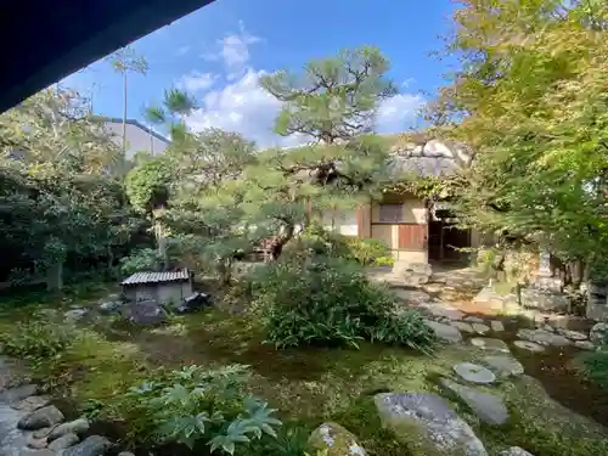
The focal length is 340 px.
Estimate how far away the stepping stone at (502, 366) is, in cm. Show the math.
Opposite edges: (485, 364), (521, 364)
Physical span ≈ 34.5 cm
Apparent span = 521 − 485 = 36 px
Distance from the camera = focal length × physical span ÷ apparent span = 340 × 34.5 ÷ 36 = 325.8 cm
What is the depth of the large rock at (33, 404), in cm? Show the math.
Opposite edges: (16, 409), (48, 397)
Physical span ≈ 25.2 cm
Apparent span = √((48 − 16)² + (409 − 397)²) = 34 px
Distance from the camera = focal length × physical span ÷ apparent span = 340 × 25.2 ÷ 34 = 252.0 cm
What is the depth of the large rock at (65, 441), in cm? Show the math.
Opposite edges: (49, 449), (77, 435)
Physical span ≈ 18.7 cm
Apparent span = √((77 − 49)² + (449 − 435)²) = 31 px
Distance from the camera = focal length × physical span ÷ apparent span = 340 × 18.7 ÷ 31 = 205.1 cm
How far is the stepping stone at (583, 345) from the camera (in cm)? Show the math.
Opposite edges: (573, 344), (594, 345)
Physical span ≈ 22.5 cm
Apparent span = √((594 − 573)² + (345 − 344)²) = 21 px
Distance from the camera = focal length × physical span ÷ apparent span = 340 × 22.5 ÷ 21 = 364.3 cm
